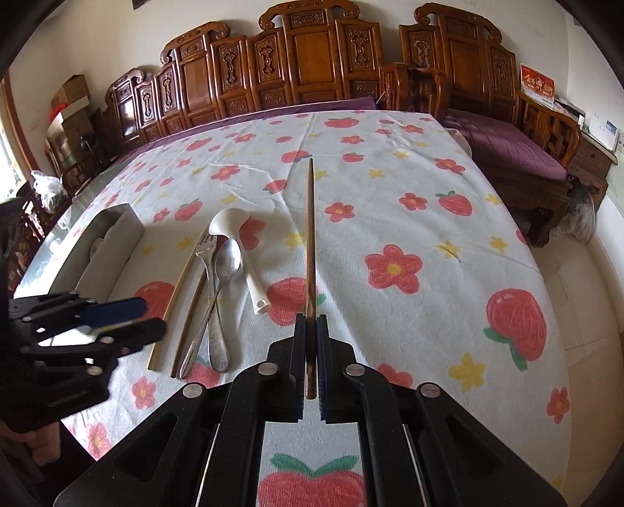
**Question:** Depth estimate for the strawberry tablecloth seen at (428,218), please.
**Answer:** about 25.0 cm

**Question:** How much farther off is the carved wooden screen seen at (304,59) than the fork seen at (206,249)?
**Answer:** about 64.8 cm

**Question:** How far is the strawberry tablecloth seen at (428,218) from the carved wooden screen seen at (304,59)?
**Answer:** about 119.0 cm

**Question:** Which object has the greater depth, the pale chopstick seen at (172,300) or the spot at (135,148)?
**Answer:** the spot at (135,148)

**Question:** What is the distance between the camera and the spot at (464,104)?
**Answer:** about 84.9 cm

**Question:** Camera-to-white ladle spoon seen at (234,229) range?
**Answer:** about 25.3 cm

**Question:** Which is more close to camera, the spot at (382,328) or the metal spoon seen at (228,261)?
**Answer:** the spot at (382,328)

**Question:** the depth at the spot at (276,454)?
**Answer:** about 12.8 cm

